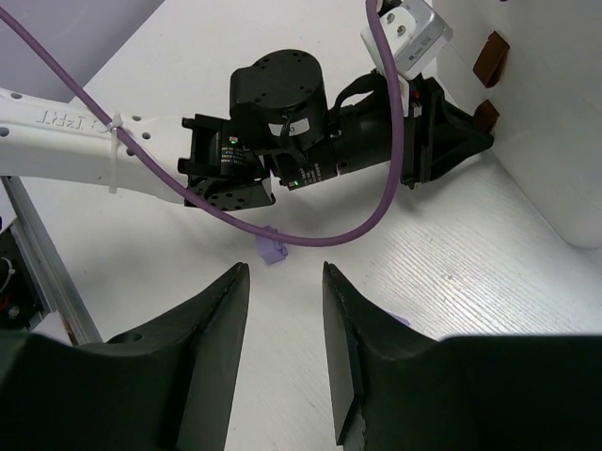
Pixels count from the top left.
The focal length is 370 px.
Distance of point <339, 144> from the lens? Reply in plain English.
Close to 30.4 cm.
please estimate depth for point <141, 284>
Reply in plain English.
It's 48.5 cm away.
Point <523, 215> — depth? Reply in plain English.
Depth: 34.2 cm.
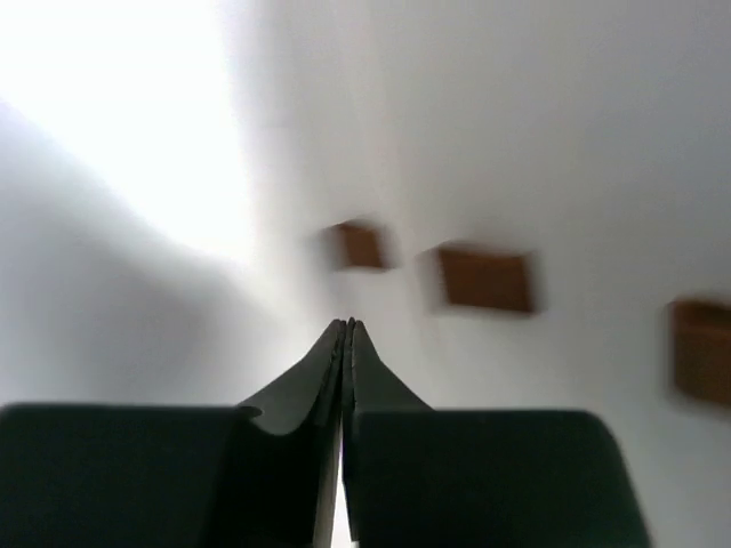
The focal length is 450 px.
Distance of point <249, 136> from the lens? Reply in plain English.
Close to 21.7 cm.
please estimate depth for point <143, 178>
Reply in plain English.
It's 19.8 cm away.
Point <122, 147> — depth? Reply in plain English.
Depth: 19.1 cm.
